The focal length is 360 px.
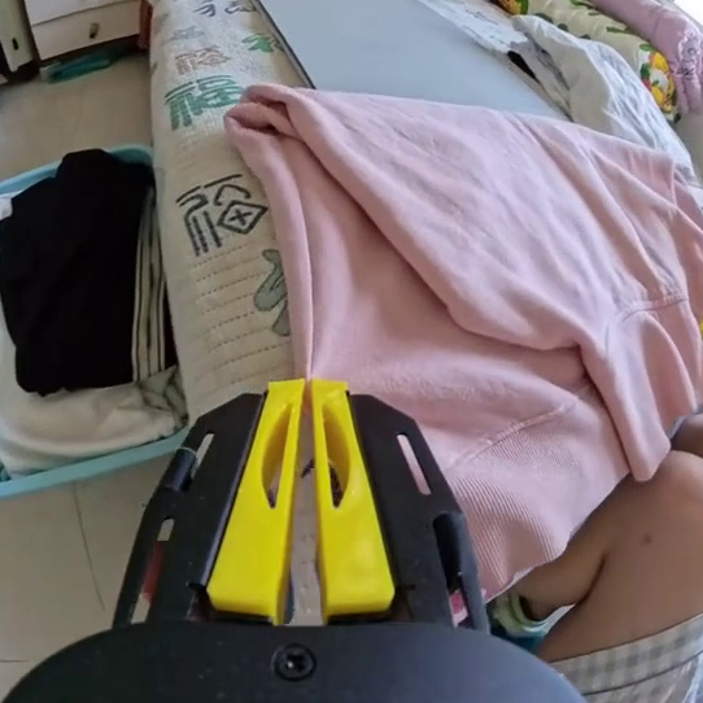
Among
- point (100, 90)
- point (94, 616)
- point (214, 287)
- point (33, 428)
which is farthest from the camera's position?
point (100, 90)

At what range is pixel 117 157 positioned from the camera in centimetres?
51.4

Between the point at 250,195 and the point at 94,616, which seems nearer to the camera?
the point at 250,195

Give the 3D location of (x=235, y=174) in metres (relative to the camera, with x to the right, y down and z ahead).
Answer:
(-0.096, -0.154, 0.283)

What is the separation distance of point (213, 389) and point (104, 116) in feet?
4.566

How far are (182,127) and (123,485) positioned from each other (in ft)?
2.000

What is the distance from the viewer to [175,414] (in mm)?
427

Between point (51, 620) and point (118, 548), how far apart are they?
239 millimetres

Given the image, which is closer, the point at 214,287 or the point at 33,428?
the point at 214,287

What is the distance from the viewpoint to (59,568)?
47.2cm

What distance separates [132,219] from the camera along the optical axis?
47.7 cm

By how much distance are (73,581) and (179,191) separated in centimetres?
71.9

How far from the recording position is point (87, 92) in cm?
99.0

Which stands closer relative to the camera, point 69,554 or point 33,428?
point 33,428

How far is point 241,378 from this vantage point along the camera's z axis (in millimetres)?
218

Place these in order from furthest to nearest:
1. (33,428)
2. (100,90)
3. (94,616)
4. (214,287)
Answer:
(100,90) → (94,616) → (33,428) → (214,287)

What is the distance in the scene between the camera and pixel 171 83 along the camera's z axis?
0.361 m

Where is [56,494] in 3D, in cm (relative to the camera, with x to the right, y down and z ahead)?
(-56.4, 27.3, 51.7)

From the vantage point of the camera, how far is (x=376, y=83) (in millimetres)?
400

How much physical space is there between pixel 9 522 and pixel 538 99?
4.385 ft

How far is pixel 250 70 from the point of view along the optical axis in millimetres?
385

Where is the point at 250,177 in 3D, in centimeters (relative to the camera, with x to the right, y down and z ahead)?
(-8.2, -14.9, 28.3)

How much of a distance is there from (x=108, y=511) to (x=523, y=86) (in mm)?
1149
